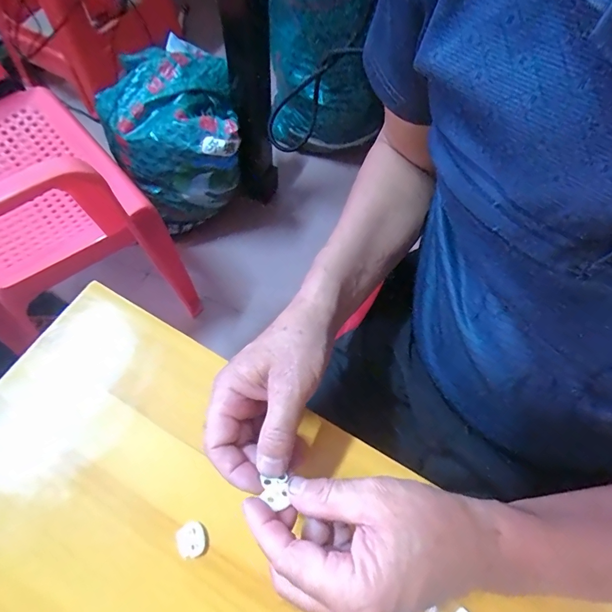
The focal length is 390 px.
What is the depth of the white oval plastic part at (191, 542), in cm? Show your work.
Opposite edges: (192, 520), (192, 559)
True span ≈ 2.9 cm
Span in pixels = 559 - 520 = 39 px
Distance = focal length · true span / span in pixels = 390 · 2.9 / 39 = 29.0 cm
